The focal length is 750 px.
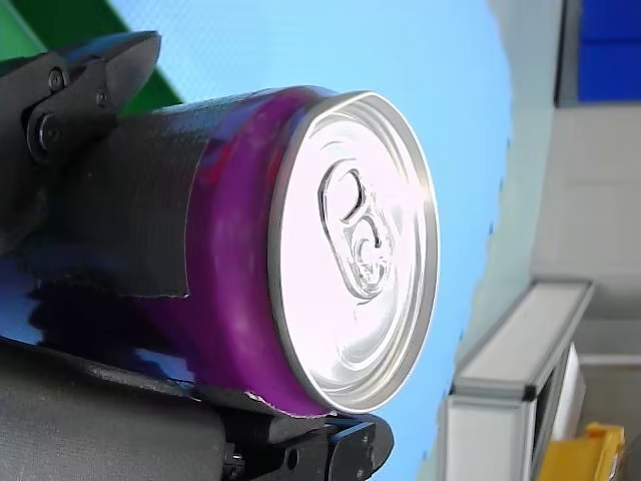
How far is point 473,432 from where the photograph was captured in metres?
1.354

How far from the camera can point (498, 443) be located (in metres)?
1.328

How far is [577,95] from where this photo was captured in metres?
2.167

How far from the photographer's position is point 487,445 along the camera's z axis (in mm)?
1344

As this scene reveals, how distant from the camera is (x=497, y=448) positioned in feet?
4.367
